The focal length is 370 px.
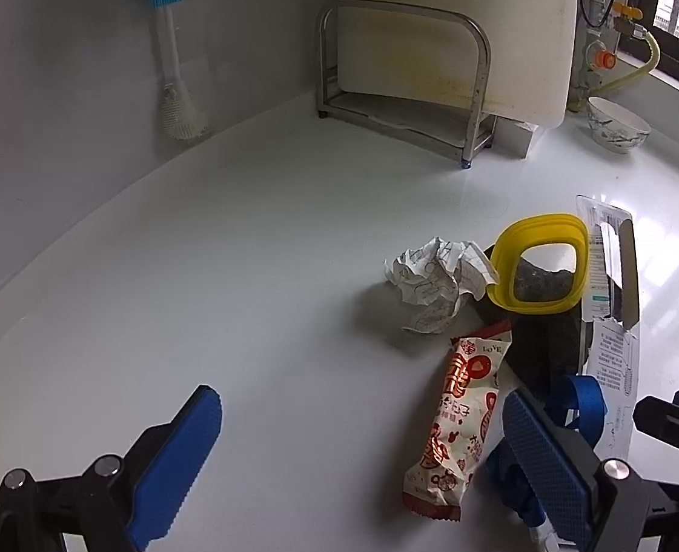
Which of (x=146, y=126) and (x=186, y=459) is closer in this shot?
(x=186, y=459)

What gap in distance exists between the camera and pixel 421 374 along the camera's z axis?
22.2cm

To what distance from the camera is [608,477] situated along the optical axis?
56 mm

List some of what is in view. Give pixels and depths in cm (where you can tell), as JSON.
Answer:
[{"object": "steel rack", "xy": [404, 82], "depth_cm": 37.1}, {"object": "bottle brush", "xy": [175, 63], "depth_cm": 28.4}, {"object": "yellow hose", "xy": [655, 54]}, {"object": "white countertop", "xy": [194, 269], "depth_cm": 28.7}]

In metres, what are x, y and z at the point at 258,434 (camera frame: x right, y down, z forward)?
(-0.048, 0.091, 0.198)

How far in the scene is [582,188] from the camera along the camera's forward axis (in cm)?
36.7

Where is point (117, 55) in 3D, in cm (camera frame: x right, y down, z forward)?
(-19.7, -19.3, 23.9)

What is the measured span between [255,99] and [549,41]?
1.046ft

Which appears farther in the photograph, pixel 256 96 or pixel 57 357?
pixel 256 96

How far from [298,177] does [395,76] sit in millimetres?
162

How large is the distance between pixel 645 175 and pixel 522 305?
43.8 centimetres

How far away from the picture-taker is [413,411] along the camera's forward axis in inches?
8.12

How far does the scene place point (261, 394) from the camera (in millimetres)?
216

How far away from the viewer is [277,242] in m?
0.305

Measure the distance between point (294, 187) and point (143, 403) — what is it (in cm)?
24.1

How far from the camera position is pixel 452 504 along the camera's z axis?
0.140 m

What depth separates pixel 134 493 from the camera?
61mm

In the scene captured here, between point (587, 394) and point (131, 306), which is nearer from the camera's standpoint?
point (587, 394)
